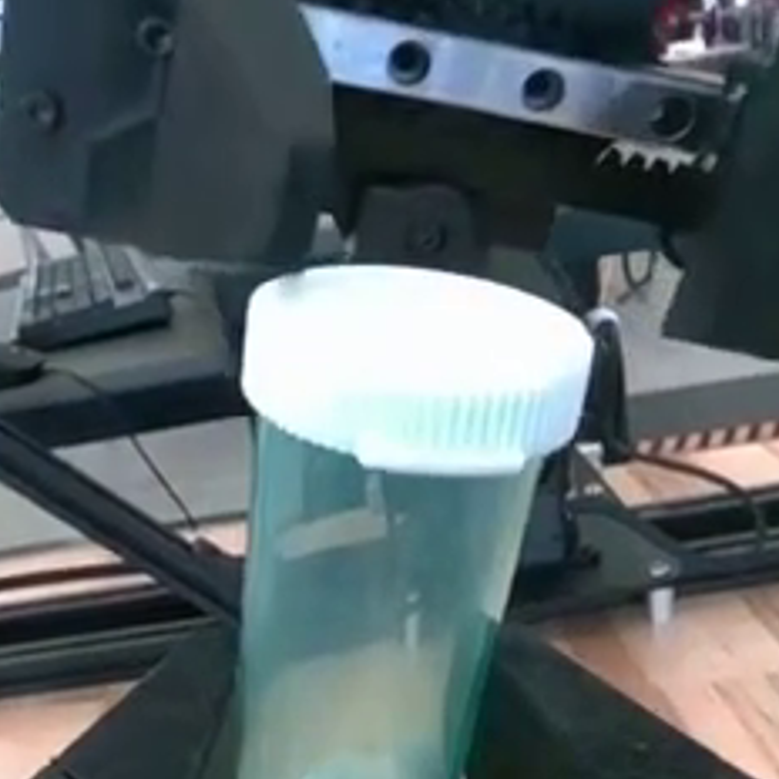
### 45 mm of clearance, enough for the white cap?
Yes.

### please estimate depth for the white cap
(Unit: millimeters) No need to be exact.
79 mm.

